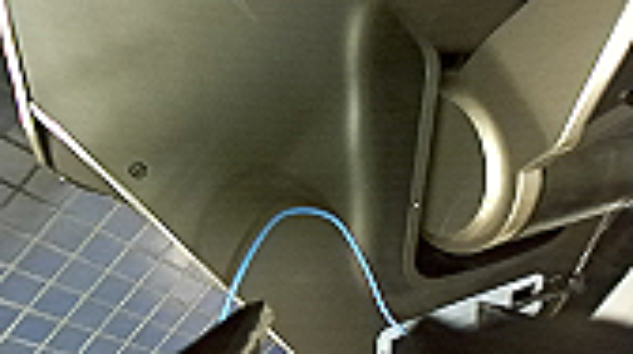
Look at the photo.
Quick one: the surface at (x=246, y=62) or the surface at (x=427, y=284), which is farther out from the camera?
surface at (x=427, y=284)
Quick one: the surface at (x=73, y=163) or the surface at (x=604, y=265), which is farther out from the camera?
surface at (x=604, y=265)
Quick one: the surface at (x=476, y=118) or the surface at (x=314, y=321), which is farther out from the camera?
surface at (x=314, y=321)
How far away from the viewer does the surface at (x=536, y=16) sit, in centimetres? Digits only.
17.0
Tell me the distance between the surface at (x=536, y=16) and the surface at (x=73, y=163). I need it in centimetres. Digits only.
26.1
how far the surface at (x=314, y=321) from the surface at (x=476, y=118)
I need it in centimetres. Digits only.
19.0
